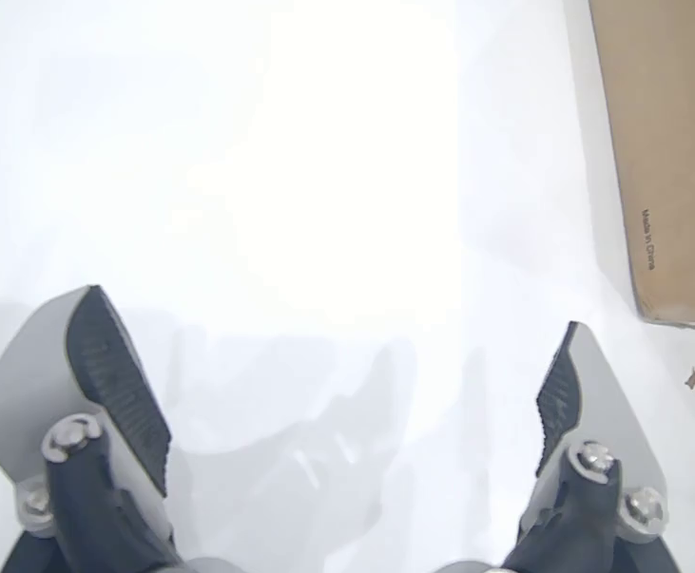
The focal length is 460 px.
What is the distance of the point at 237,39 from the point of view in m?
0.216

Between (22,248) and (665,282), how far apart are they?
0.285 metres

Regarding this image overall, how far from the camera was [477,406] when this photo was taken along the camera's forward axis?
0.194 metres

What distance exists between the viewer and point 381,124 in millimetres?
227

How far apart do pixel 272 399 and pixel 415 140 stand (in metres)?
0.145

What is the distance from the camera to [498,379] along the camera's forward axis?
0.659 feet

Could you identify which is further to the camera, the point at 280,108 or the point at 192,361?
the point at 280,108

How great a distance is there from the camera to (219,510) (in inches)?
5.98

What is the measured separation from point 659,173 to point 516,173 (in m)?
0.075

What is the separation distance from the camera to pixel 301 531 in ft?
0.518

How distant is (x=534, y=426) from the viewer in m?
0.199

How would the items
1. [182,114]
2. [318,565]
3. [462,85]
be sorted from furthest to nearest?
[462,85] > [182,114] > [318,565]

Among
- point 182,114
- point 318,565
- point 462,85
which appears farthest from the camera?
point 462,85

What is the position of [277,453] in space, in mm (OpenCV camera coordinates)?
(-26, 61, 164)

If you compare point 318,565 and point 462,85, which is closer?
point 318,565

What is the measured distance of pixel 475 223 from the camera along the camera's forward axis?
22.4 centimetres

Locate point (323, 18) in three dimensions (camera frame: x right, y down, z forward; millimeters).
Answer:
(-12, -139, 237)

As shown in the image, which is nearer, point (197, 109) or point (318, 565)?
point (318, 565)

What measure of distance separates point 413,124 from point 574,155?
101mm

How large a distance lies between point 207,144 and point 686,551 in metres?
0.288

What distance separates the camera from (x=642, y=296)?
0.239 m

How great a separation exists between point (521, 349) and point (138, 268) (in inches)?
6.61

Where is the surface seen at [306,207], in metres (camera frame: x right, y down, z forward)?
(-0.018, -0.034, 0.199)
